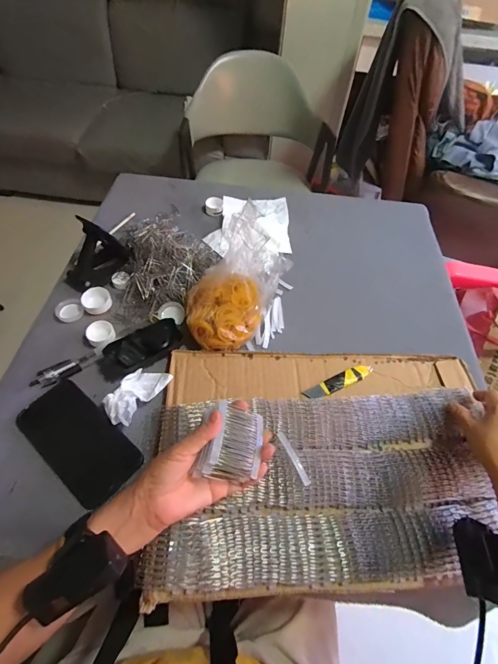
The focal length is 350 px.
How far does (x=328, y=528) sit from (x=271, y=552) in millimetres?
67

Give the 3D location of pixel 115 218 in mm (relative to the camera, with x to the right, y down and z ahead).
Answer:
(-268, -227, 692)

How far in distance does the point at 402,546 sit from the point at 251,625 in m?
0.28

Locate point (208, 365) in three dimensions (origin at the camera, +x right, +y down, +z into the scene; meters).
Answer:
(-0.059, 0.049, 0.499)

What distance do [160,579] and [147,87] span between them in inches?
88.75

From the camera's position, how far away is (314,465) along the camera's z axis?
412mm

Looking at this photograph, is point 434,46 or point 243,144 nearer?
point 434,46

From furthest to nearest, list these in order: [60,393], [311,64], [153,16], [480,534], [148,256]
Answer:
[153,16]
[311,64]
[148,256]
[60,393]
[480,534]

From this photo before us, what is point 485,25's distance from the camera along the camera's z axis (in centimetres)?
144.5

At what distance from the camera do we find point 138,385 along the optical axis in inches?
18.70

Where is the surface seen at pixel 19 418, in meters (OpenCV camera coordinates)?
(-0.292, 0.110, 0.440)

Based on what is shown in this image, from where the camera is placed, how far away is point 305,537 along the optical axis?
1.239 ft

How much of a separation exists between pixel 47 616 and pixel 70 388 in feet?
0.90

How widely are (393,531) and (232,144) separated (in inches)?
61.29

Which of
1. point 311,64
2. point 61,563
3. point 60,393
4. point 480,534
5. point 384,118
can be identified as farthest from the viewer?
point 311,64

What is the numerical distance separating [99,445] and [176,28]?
2105mm

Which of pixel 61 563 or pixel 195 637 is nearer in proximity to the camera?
pixel 61 563

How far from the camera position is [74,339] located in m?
0.53

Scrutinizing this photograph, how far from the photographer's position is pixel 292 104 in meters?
1.27

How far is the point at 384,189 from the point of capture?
46.83 inches

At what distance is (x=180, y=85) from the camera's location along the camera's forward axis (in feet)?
6.33

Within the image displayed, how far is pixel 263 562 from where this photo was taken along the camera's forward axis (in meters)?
0.36
